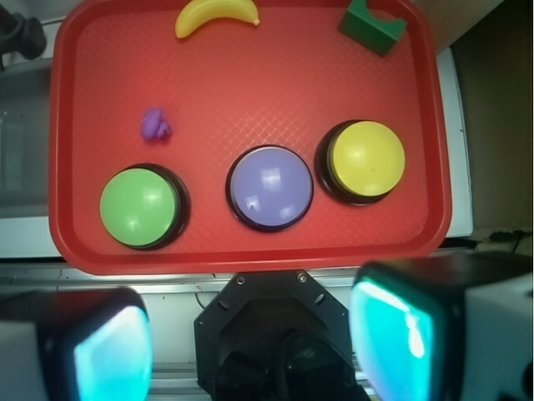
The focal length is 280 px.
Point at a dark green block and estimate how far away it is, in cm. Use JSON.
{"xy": [371, 26], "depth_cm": 26.6}
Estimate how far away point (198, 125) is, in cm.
28.1
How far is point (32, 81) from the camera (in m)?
0.282
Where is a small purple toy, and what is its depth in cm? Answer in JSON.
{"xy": [155, 125], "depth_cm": 25.5}
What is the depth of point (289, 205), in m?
0.247
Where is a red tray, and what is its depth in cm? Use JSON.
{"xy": [250, 258], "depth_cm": 26.9}
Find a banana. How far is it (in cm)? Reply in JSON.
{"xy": [217, 16], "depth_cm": 27.6}
